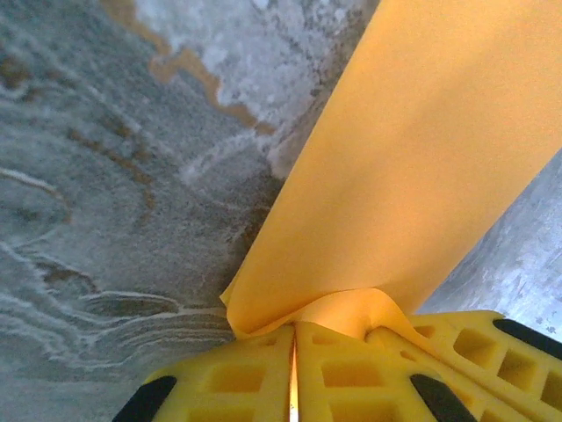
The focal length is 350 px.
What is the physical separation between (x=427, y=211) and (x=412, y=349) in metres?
0.038

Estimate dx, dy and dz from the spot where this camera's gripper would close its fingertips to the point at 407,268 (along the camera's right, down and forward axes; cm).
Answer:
(3.8, -1.7, 1.8)

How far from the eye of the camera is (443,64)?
6.4 cm

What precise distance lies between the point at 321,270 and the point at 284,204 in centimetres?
2.7

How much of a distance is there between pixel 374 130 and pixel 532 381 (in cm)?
7.3

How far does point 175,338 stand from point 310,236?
0.111ft

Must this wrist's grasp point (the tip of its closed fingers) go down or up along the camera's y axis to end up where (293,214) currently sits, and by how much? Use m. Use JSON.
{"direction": "up", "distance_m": 0.034}

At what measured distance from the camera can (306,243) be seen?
73mm

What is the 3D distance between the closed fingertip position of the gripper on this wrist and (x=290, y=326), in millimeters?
11

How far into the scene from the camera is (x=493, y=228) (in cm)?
13.5

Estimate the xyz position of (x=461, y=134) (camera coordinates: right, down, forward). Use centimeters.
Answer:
(4.2, -1.8, 8.2)

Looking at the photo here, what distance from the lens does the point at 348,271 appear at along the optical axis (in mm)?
90

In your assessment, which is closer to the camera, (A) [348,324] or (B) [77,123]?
(B) [77,123]

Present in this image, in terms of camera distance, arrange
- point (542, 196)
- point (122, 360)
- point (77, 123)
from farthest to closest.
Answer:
point (542, 196) > point (122, 360) > point (77, 123)

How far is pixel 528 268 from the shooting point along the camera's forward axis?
0.728 feet

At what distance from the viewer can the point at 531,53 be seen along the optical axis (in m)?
0.078

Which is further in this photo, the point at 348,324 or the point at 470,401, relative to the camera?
the point at 348,324

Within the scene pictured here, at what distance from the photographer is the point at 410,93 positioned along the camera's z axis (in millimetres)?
64

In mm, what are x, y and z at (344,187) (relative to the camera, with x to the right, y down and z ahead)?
(12, -5, 69)

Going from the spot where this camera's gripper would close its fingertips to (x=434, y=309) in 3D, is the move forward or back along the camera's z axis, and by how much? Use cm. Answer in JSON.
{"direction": "forward", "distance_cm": 6.5}

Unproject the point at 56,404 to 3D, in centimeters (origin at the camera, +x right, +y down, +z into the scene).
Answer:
(-4.1, 3.4, 6.1)

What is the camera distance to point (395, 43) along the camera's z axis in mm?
55

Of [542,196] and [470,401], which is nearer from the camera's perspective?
[470,401]

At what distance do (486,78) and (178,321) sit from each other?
0.081 meters

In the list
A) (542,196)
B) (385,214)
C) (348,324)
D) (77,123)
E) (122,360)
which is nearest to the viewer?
(77,123)

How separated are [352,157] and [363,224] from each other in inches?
0.85

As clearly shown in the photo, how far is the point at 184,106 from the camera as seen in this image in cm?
4.2
